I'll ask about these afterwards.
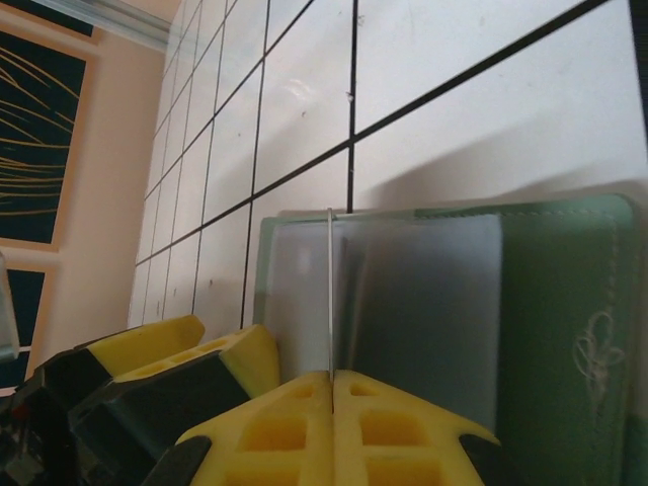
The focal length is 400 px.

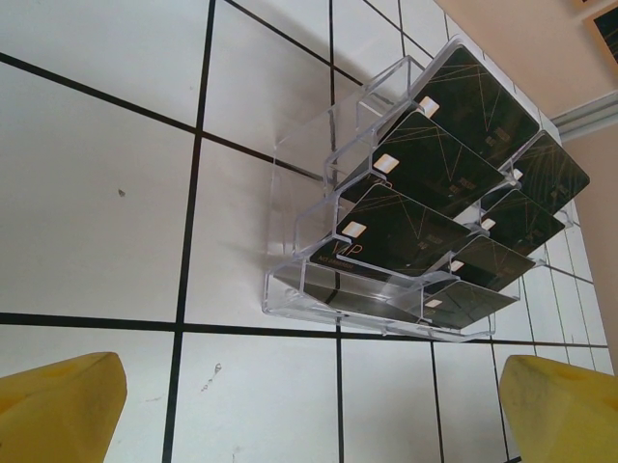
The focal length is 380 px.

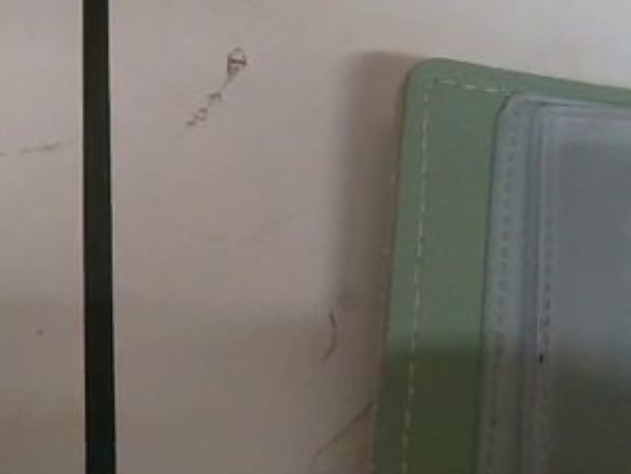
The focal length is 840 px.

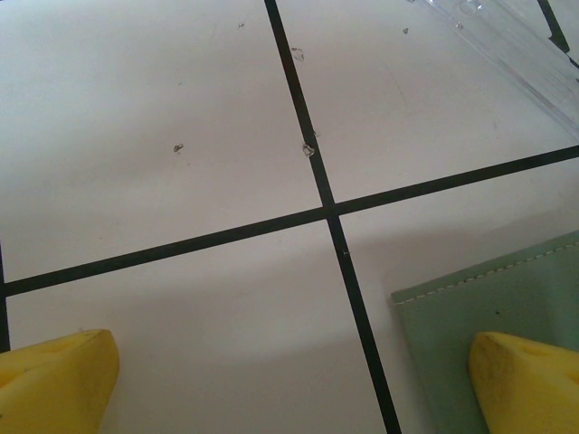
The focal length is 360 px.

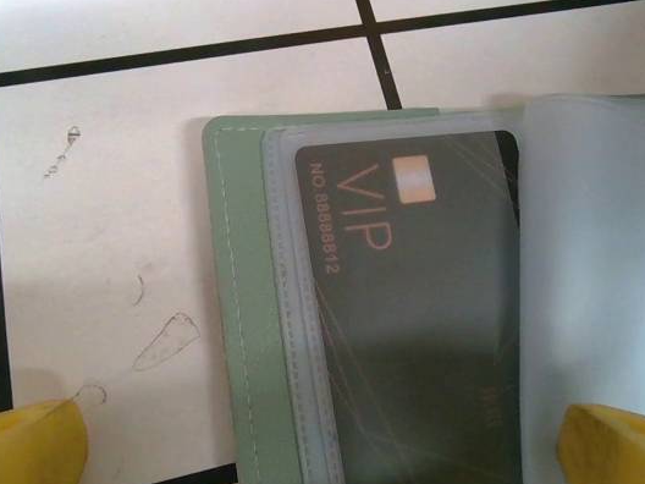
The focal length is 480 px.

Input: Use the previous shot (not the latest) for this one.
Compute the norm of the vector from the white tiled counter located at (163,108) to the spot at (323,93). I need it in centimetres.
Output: around 5.3 centimeters
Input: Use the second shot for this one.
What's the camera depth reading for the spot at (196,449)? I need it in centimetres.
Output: around 16.3 centimeters
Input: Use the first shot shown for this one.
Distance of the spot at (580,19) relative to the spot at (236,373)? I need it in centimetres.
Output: around 14.3 centimeters
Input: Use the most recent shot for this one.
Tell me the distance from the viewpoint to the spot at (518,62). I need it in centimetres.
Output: around 13.4 centimeters
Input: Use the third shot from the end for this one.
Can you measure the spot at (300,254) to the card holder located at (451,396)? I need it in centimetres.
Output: around 2.6 centimeters
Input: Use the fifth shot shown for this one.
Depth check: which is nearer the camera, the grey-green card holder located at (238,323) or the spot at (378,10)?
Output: the grey-green card holder located at (238,323)
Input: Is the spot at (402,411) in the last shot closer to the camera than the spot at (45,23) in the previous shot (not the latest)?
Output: yes
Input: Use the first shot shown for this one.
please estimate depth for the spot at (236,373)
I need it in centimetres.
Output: around 14.1 centimeters
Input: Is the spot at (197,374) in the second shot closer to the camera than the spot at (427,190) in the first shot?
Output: no
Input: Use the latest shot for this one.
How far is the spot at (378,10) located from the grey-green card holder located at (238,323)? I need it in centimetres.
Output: around 9.3 centimeters
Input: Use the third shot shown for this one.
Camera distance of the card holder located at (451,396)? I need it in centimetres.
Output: around 11.0 centimeters
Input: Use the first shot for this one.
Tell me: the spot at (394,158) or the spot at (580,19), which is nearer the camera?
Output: the spot at (580,19)
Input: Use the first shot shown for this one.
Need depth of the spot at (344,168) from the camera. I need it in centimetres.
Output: around 16.8 centimeters
